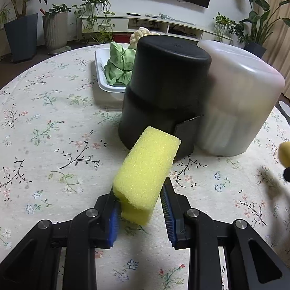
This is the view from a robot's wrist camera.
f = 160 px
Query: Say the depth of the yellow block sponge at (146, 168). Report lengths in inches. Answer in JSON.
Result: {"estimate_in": 3.5}
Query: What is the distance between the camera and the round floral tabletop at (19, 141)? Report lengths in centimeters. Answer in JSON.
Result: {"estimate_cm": 15.8}
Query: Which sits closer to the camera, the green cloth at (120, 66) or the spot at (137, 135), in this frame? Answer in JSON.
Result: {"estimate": "spot at (137, 135)"}
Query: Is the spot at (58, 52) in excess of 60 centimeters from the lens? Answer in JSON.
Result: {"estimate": true}
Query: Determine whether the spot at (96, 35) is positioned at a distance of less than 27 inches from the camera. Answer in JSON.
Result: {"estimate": false}
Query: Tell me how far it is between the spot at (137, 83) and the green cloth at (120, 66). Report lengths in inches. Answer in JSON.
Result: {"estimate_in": 4.6}
